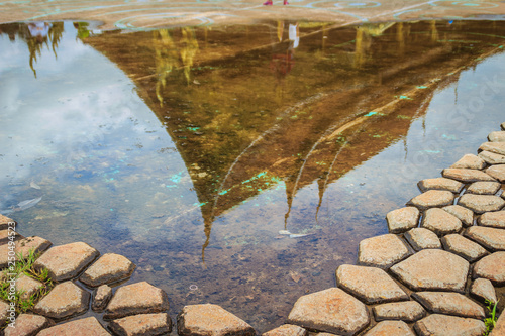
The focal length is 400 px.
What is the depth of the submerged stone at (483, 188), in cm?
293.0
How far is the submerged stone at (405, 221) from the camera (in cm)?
261.7
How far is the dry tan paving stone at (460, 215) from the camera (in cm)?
264.6
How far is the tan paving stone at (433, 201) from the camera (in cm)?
283.0
